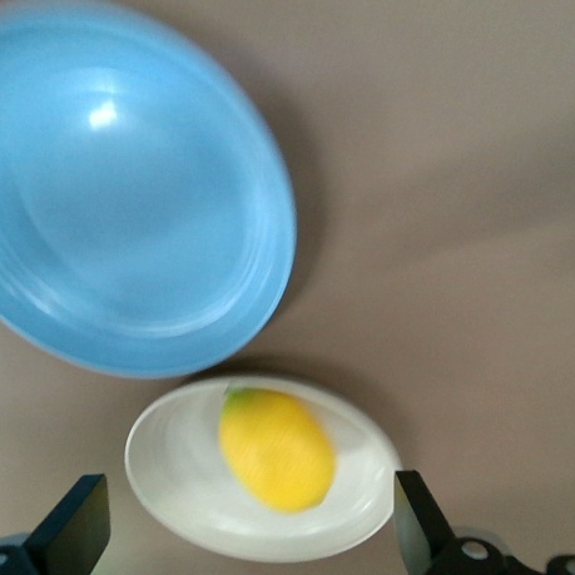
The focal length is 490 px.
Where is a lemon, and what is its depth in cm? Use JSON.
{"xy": [277, 450], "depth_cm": 29.6}
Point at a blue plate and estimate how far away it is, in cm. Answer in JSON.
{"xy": [102, 181], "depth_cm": 25.3}
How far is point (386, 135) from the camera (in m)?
0.236
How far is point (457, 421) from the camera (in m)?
0.323
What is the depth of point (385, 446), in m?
0.322
